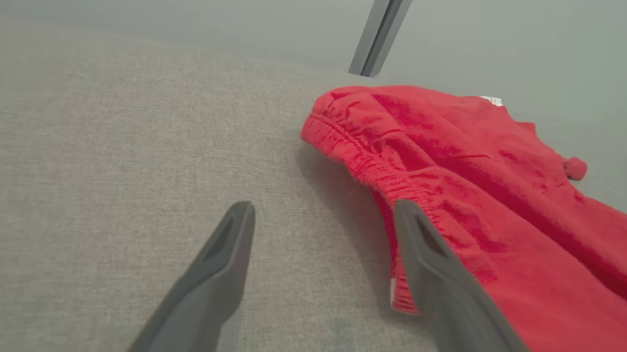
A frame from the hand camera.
**Question:** Is the garment at 517,241 further back in the scene than the surface at 146,227?
A. No
B. Yes
**Answer:** B. Yes

**Question:** What's the depth of the surface at 151,282 in this frame?
A. 0.14 m
B. 0.06 m
**Answer:** A. 0.14 m

**Question:** What depth does the camera see the surface at 358,294 at?
A. 0.05 m
B. 0.09 m
C. 0.16 m
**Answer:** C. 0.16 m

